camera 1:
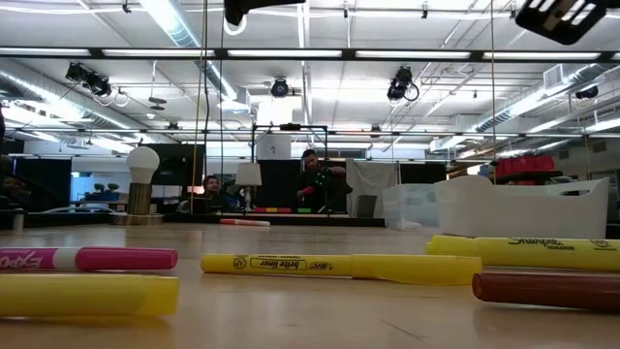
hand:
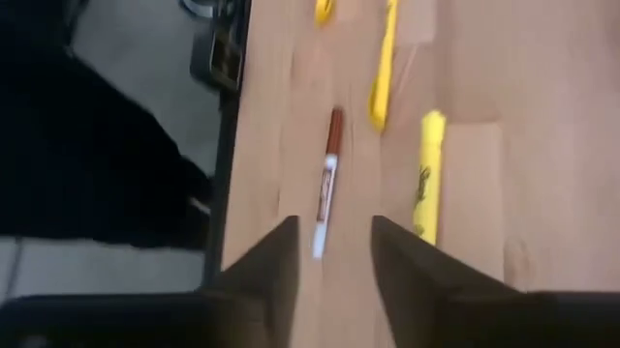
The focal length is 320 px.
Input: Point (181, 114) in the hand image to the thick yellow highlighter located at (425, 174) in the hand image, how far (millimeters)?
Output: Roughly 1386 mm in a straight line.
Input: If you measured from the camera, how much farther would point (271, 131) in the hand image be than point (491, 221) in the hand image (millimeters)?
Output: Around 80 mm deeper.
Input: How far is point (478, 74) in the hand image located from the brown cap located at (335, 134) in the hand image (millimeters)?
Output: The distance is about 127 mm.
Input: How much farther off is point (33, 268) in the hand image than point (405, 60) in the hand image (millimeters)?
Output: My estimate is 1330 mm.
